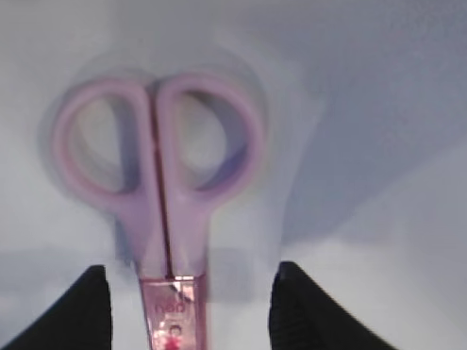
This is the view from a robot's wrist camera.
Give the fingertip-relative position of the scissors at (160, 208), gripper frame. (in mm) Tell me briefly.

7 mm left, 16 mm up and 8 mm forward, relative to the hand.

